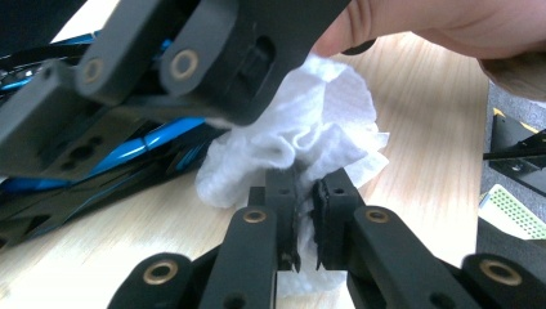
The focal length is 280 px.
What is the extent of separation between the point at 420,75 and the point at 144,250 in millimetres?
184

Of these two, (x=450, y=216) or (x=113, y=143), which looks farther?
(x=450, y=216)

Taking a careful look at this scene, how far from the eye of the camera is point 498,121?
1130 millimetres

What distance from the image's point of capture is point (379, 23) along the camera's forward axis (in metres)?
0.08

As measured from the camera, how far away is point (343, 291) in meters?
0.11

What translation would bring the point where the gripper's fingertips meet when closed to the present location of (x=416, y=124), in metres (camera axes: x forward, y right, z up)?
(0.045, 0.072, 0.025)

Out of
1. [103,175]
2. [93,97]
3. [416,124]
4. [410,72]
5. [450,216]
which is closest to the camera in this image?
[93,97]

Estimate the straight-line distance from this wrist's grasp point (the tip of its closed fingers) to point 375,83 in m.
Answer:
0.09

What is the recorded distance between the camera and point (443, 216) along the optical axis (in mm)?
133

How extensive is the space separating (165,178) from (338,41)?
8.0cm

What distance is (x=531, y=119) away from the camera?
4.014 ft

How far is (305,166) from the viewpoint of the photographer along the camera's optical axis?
0.08 metres

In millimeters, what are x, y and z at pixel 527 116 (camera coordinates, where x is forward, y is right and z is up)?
(1229, 1126, 170)

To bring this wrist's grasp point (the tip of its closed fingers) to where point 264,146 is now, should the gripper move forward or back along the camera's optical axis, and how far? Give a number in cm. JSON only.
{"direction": "back", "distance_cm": 3.4}

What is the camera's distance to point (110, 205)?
0.10 meters

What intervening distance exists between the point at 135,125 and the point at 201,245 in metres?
0.06

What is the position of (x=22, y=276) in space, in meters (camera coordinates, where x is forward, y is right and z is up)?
(0.090, -0.081, -0.039)

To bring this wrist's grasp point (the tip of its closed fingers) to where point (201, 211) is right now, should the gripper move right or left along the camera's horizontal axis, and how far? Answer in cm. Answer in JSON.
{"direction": "left", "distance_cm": 3.8}

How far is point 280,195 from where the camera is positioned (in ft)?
0.23

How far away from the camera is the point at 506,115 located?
1.16 meters

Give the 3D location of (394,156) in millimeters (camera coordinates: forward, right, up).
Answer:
(144, 63, -1)

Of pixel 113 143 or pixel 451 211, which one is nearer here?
pixel 113 143

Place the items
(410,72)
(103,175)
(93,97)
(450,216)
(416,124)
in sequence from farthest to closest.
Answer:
(410,72) → (416,124) → (450,216) → (103,175) → (93,97)

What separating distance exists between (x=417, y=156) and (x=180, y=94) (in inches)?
5.45

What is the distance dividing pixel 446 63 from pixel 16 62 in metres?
0.23

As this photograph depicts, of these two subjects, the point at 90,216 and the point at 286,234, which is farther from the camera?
the point at 90,216

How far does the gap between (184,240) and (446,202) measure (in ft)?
0.40
